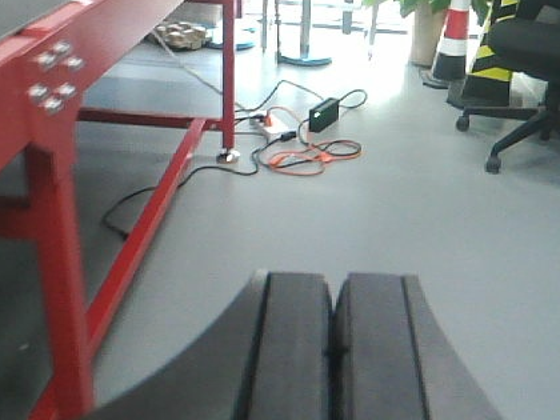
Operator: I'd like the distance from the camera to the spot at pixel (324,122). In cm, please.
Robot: 247.3 cm
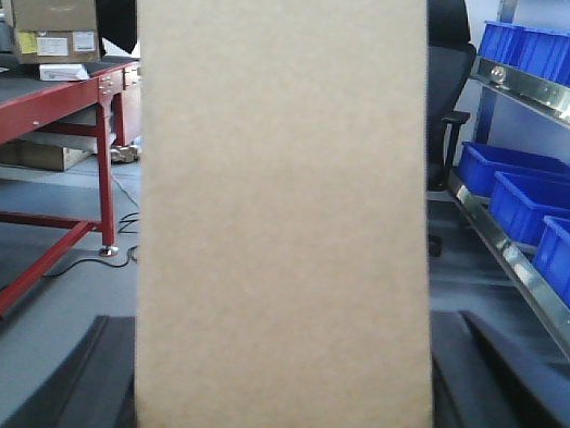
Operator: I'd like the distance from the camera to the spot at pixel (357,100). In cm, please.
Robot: 8.3 cm
